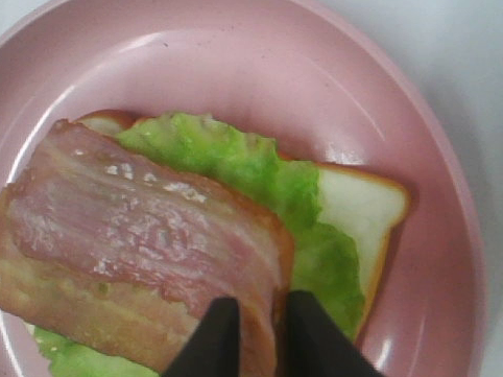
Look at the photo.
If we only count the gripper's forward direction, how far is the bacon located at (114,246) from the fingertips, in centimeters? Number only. 5.7
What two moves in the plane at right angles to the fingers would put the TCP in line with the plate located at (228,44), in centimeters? 0.7 to the left and 5.6 up
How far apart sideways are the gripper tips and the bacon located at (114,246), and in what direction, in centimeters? 4.5 to the left
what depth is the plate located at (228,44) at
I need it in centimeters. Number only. 18.9
